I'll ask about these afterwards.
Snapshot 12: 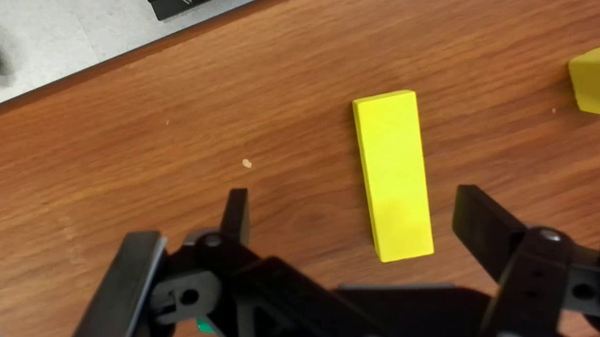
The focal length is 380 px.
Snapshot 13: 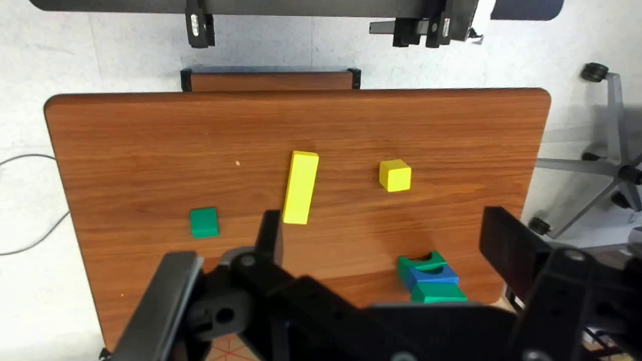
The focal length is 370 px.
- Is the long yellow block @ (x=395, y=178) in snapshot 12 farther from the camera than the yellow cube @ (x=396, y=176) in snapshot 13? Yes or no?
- no
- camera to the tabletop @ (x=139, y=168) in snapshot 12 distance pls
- 21.7 centimeters
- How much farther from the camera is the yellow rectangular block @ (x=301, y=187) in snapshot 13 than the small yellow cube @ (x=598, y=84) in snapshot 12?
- 25.7 centimeters
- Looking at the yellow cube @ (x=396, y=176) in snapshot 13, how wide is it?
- 3.8 centimeters
